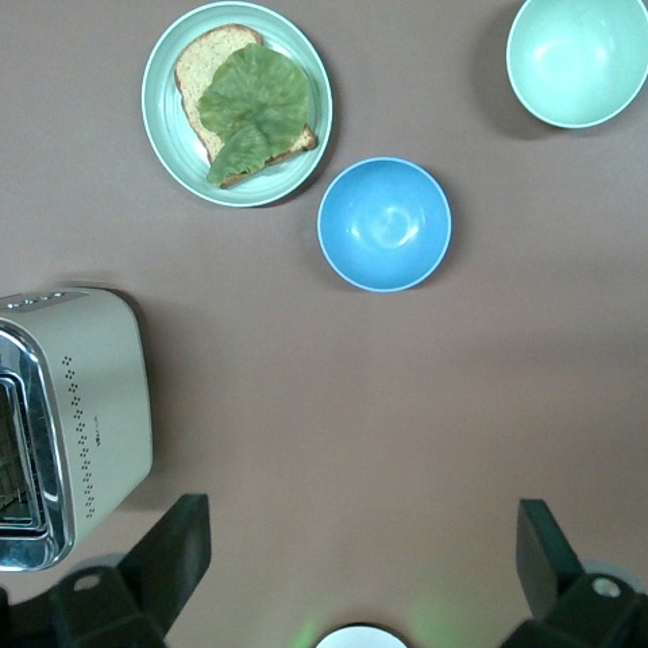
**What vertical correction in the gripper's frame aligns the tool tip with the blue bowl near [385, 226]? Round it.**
Shift 5 inches up.

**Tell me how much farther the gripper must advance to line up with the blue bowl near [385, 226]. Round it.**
That'd be 16 inches.

